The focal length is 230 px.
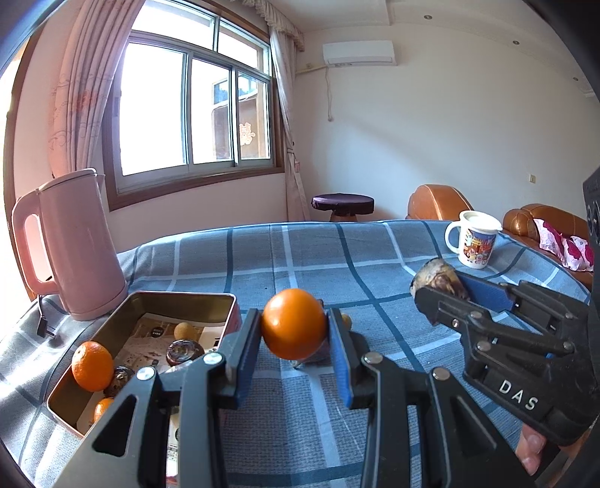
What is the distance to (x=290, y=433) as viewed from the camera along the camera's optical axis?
0.136 metres

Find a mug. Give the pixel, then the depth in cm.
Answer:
(474,240), 33.9 cm

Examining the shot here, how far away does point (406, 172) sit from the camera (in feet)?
6.869

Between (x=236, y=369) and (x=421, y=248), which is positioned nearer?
(x=236, y=369)

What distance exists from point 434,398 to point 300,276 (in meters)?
0.315

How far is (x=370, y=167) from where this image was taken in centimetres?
223.5

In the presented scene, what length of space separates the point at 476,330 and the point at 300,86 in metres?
2.865

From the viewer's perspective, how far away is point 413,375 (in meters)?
0.069

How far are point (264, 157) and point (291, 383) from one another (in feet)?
7.422

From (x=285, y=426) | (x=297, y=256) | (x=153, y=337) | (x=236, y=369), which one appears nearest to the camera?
(x=236, y=369)

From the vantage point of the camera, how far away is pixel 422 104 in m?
1.717

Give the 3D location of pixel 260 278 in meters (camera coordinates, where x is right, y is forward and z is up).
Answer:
(-0.052, 0.363, -0.034)

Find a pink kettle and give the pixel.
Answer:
(75, 244)

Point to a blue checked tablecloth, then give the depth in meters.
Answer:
(337, 262), 0.392 meters

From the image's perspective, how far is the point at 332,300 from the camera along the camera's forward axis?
306 mm

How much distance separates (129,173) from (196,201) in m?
0.484

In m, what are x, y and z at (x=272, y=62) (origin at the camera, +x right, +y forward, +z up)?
(-0.225, 1.761, 2.033)

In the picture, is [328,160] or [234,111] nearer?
[234,111]

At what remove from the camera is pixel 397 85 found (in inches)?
68.07

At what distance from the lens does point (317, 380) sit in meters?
0.184
